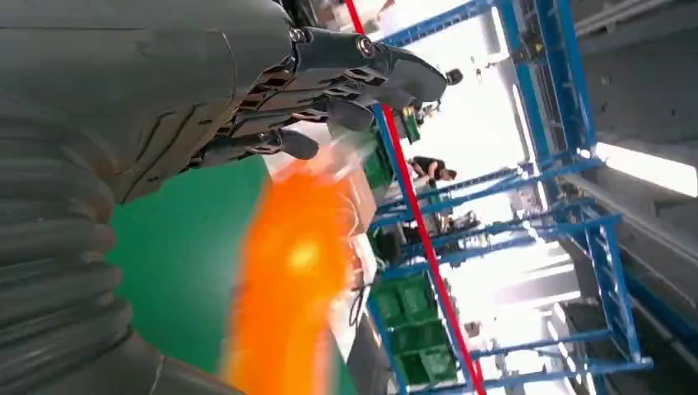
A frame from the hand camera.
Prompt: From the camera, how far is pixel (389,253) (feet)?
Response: 8.3

